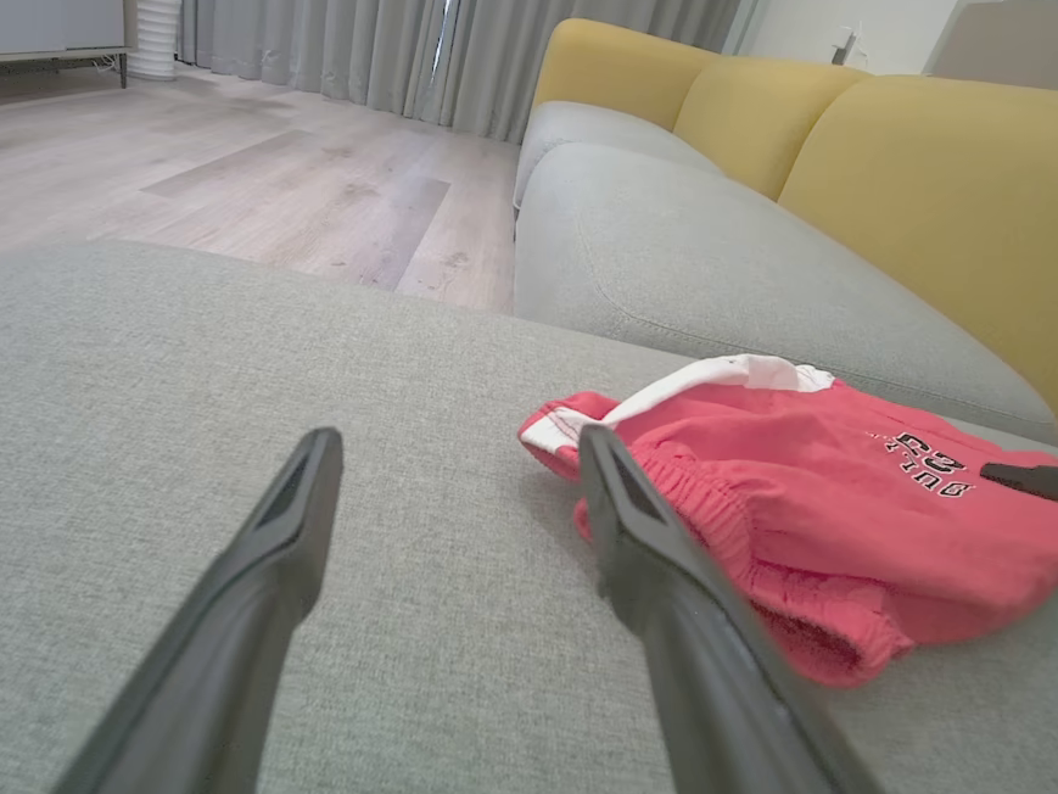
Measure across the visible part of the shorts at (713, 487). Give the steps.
Real size ≈ 19.5 cm
Edge pixels: (527, 420), (1037, 605)
Size in pixels = √((1037 - 527)² + (605 - 420)²) = 543 px
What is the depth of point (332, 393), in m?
0.27
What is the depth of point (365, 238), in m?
1.57
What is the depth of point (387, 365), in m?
0.31
